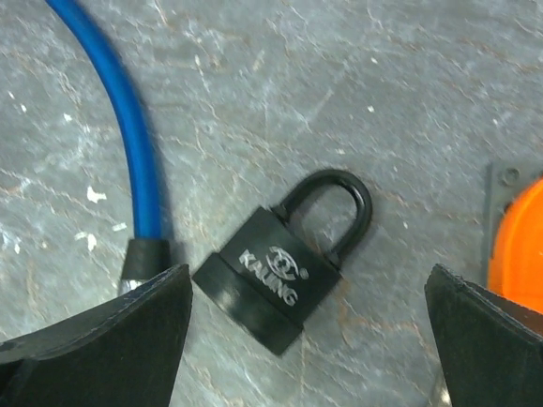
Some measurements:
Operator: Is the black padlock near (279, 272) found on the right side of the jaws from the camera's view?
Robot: no
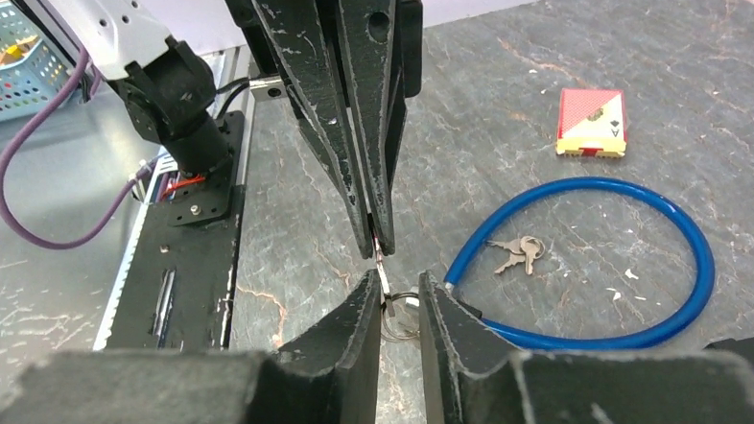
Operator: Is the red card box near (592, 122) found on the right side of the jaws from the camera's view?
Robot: yes
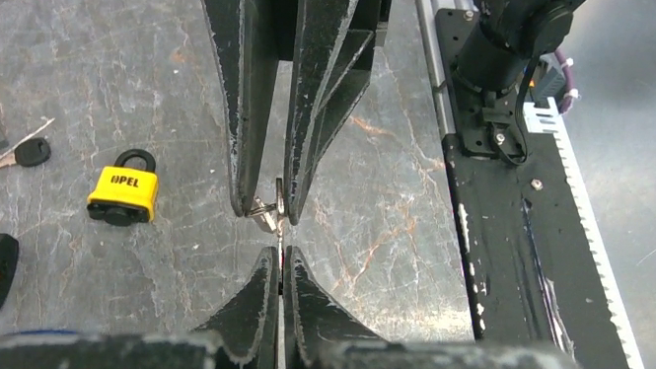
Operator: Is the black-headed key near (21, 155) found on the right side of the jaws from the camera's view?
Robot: no
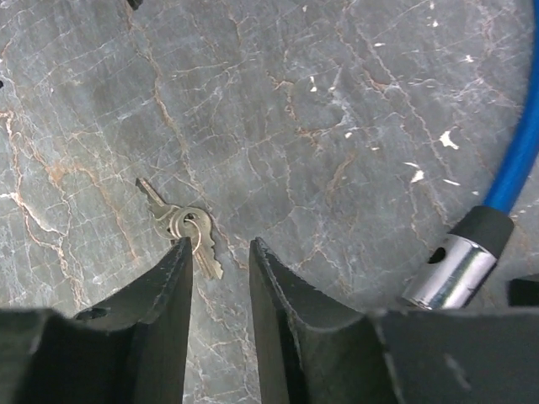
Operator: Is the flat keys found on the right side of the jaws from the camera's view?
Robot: no
